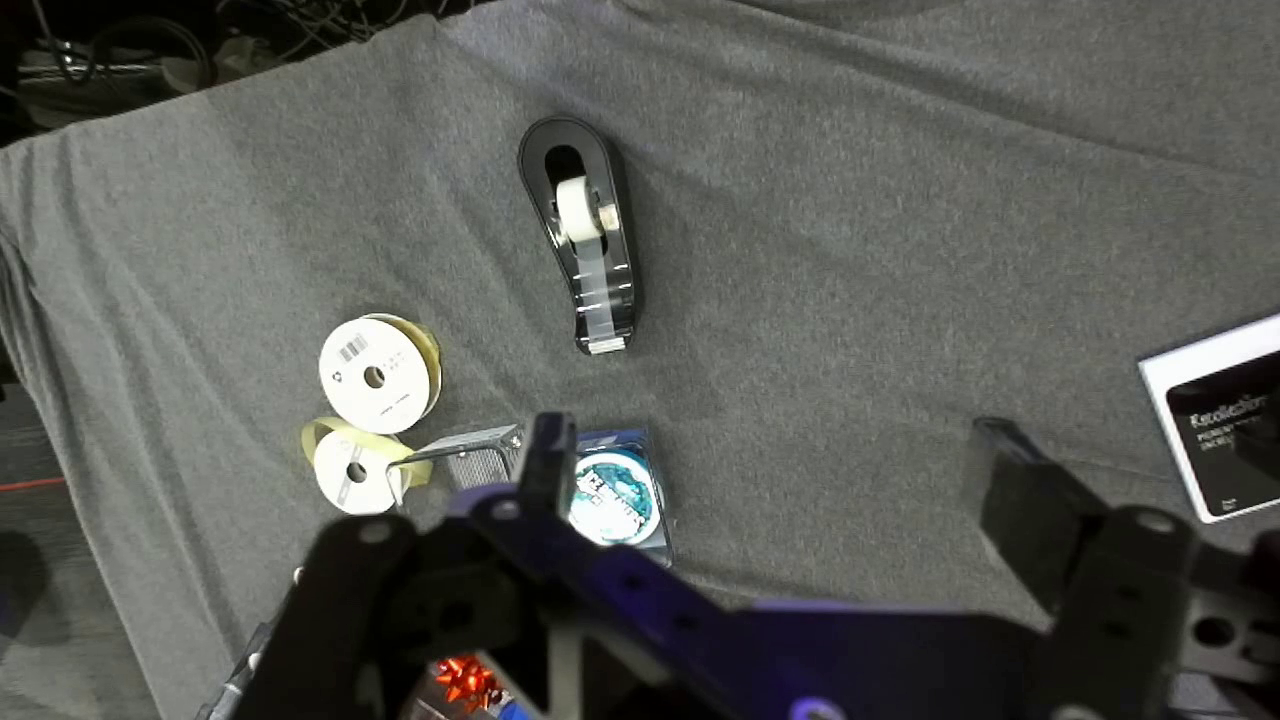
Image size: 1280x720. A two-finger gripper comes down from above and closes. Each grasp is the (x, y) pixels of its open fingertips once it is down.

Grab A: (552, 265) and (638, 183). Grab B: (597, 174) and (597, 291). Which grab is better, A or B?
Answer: A

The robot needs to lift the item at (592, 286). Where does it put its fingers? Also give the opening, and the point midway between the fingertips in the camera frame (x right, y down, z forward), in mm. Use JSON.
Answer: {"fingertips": [[547, 248], [646, 219]], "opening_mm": 78, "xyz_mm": [-32, -94, 535]}

